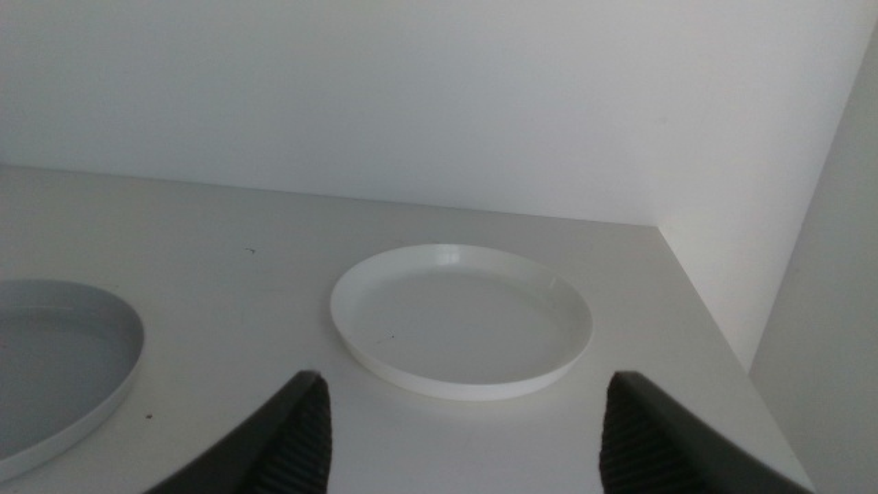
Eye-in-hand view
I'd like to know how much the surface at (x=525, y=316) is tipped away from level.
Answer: 1 degree.
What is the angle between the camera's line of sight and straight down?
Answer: 65 degrees.
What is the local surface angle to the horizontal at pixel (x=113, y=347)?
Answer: 4 degrees.
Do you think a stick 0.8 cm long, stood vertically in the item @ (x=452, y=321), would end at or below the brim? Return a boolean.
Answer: True
